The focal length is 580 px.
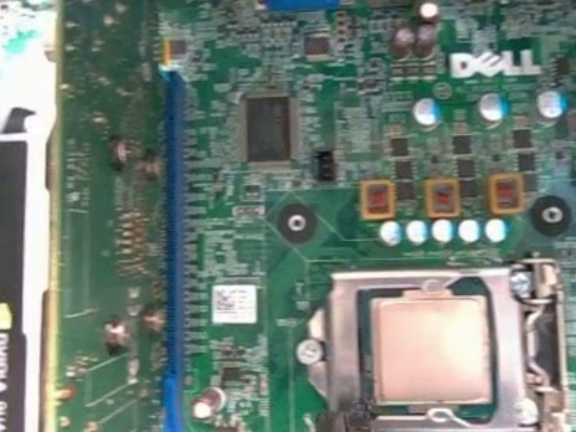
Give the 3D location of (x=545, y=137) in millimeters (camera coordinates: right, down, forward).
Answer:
(77, -23, 170)

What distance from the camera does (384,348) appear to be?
0.543 ft

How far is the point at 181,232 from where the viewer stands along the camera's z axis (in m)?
0.17

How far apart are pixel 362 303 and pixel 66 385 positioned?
0.09 metres

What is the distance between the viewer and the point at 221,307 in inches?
6.96

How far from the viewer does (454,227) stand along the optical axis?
0.17 meters

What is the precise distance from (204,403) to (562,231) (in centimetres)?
11.3

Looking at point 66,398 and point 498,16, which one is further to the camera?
point 498,16

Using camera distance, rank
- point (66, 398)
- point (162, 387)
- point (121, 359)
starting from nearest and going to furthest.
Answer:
point (66, 398), point (121, 359), point (162, 387)

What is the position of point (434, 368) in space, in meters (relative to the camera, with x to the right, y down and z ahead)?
(0.041, 0.043, 0.164)

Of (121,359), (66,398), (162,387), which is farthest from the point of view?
(162,387)

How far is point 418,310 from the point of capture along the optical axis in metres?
0.17

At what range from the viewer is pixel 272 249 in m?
0.18

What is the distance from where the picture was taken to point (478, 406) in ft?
0.53

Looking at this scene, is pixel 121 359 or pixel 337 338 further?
pixel 337 338

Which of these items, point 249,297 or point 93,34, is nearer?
point 93,34

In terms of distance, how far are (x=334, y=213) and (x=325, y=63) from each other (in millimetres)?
47

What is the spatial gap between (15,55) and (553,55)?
170 mm

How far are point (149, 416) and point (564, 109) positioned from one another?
0.468ft

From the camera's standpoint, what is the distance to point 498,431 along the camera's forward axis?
0.16m

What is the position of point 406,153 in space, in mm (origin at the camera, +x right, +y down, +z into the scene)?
(36, -19, 174)

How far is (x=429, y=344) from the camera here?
0.16 metres

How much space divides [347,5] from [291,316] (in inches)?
3.81
